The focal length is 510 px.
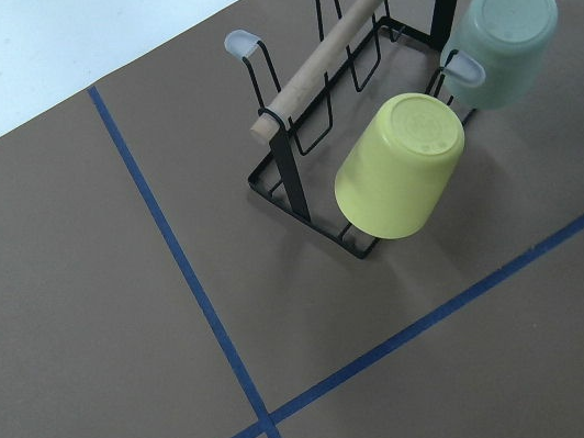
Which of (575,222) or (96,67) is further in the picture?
(96,67)

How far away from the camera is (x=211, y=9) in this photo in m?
0.721

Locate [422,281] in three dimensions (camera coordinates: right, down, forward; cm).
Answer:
(11.2, 5.4, 44.2)

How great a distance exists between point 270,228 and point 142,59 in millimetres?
255

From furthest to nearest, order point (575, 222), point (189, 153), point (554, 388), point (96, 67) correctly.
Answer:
point (96, 67)
point (189, 153)
point (575, 222)
point (554, 388)

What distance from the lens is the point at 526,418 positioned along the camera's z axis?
0.394m

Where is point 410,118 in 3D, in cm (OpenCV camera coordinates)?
(7.3, -6.2, 31.8)

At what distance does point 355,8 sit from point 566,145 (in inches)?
10.36

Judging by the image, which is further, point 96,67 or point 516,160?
point 96,67

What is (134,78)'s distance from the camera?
560 millimetres

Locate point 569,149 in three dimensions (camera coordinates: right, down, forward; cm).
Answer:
(25.3, -6.3, 47.0)

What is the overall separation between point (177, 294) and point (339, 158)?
0.199m

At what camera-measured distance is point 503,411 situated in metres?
0.398

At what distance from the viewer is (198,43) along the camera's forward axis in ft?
1.858

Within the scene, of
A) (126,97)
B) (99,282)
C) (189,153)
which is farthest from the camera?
(126,97)

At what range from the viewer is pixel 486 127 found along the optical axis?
487 mm

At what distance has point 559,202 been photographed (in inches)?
17.83

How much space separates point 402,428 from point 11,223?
41.9 cm

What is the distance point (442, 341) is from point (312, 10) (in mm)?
373

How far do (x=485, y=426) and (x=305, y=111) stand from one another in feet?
1.058

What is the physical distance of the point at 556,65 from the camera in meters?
0.503

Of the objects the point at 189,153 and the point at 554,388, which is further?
the point at 189,153

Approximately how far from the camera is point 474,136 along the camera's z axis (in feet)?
1.592
